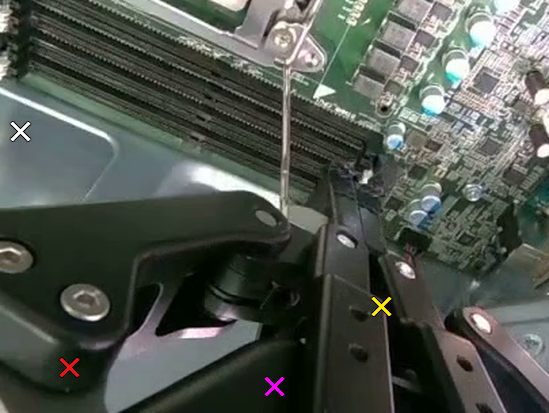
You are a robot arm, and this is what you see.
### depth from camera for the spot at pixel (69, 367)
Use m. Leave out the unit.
0.07

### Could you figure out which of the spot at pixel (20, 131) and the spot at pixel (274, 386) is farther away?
spot at pixel (20, 131)

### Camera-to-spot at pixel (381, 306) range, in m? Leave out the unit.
0.10

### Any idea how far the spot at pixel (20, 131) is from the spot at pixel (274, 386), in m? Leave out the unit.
0.17

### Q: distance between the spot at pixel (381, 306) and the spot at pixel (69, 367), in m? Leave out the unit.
0.05

